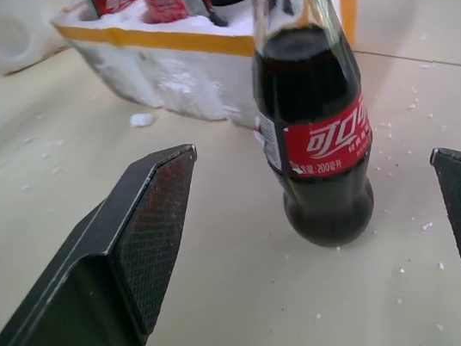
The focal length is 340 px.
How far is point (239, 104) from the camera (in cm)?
27.2
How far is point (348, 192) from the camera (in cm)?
17.8
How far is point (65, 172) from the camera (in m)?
0.33
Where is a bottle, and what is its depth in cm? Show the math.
Position in the image: (316, 134)
Endpoints: (254, 92), (359, 82)
Size in the image = √((359 − 254)² + (92 − 82)²) = 105 px
Physical size ≈ 4.6 cm
Distance = focal length × physical size ÷ size in the image = 340 × 4.6 ÷ 105 = 14.9 cm
